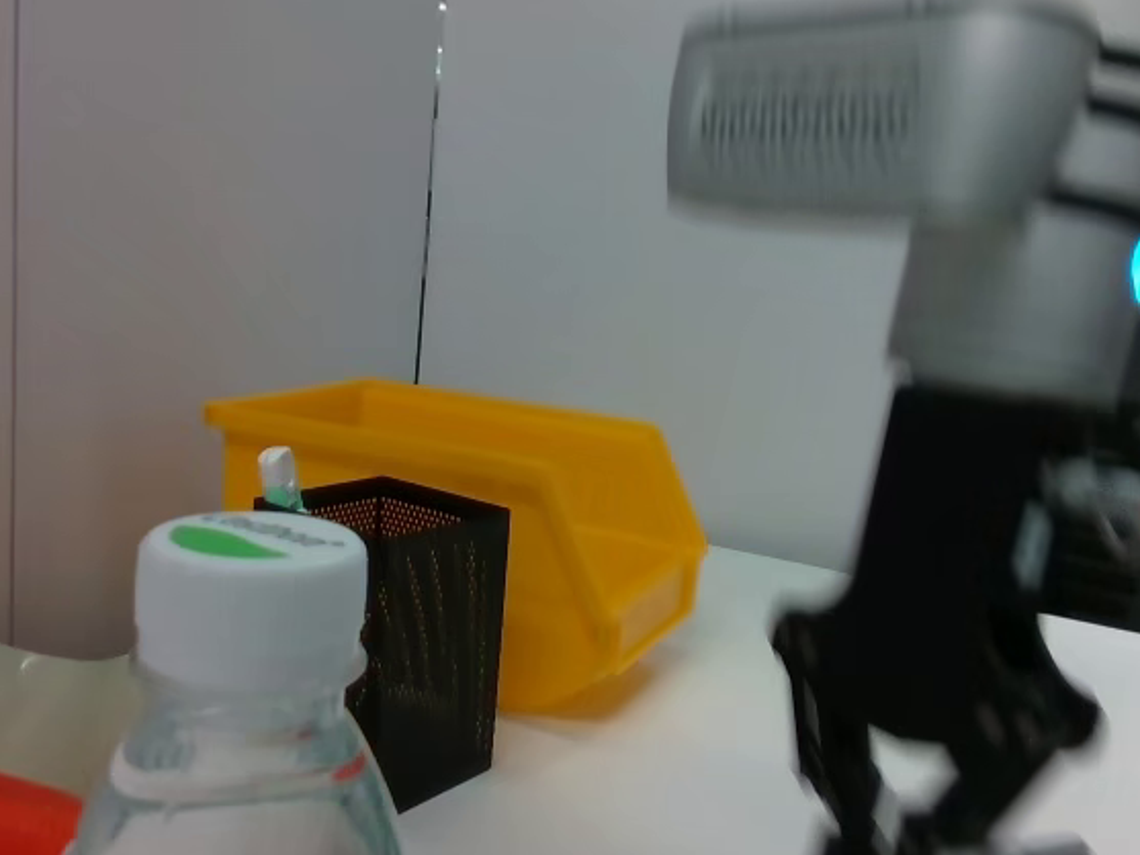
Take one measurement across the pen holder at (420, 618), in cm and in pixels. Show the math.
True size: about 12.3 cm
Edge pixels: (401, 481), (464, 779)
Size in the image = sqrt((464 - 401)^2 + (779 - 481)^2) = 305 px
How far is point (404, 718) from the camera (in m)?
0.46
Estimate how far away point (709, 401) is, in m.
0.90
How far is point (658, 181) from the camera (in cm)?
88.2
